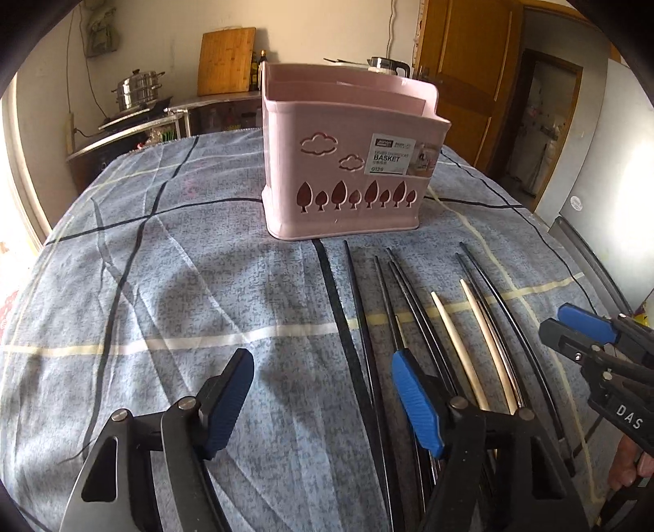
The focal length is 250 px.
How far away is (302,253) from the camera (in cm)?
18.6

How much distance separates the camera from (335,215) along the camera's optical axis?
0.20m

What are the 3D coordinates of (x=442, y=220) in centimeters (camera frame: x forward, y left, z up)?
(24.1, -12.6, 7.0)

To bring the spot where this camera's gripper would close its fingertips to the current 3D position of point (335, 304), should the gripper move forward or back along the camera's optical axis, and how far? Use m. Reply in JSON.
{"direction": "forward", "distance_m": 0.029}

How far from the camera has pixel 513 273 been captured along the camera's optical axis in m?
0.20

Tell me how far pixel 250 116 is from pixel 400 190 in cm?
136.9

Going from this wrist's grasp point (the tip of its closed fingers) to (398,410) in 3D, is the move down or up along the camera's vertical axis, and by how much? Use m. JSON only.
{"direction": "down", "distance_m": 0.030}

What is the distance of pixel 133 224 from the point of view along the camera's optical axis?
198mm

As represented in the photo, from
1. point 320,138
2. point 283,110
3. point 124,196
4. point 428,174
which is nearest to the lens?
point 283,110

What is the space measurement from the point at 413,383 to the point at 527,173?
13.396ft

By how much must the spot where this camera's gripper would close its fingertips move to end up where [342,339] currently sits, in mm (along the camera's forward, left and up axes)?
(13, -11, 4)

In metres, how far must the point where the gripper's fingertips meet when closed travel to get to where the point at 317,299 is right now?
0.04

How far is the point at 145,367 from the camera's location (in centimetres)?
11.4

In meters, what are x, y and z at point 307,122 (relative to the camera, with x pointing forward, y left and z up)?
(0.135, 0.010, 0.104)

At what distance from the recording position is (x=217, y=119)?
1077 mm

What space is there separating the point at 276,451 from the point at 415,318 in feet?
0.38

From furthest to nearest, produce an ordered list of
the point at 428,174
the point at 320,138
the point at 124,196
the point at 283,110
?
the point at 124,196, the point at 428,174, the point at 320,138, the point at 283,110

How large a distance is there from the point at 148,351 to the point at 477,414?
0.547 feet

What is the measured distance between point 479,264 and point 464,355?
0.10 m

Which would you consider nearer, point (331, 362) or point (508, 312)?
point (331, 362)

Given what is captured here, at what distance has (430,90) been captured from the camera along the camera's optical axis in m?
0.16

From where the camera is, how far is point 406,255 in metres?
0.20

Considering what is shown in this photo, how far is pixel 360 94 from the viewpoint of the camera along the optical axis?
6.27 inches

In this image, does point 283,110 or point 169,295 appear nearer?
point 283,110

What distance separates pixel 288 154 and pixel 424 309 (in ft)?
0.45

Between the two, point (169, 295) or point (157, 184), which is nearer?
point (169, 295)

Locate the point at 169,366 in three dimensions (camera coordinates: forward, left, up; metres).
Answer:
(0.118, 0.087, -0.045)
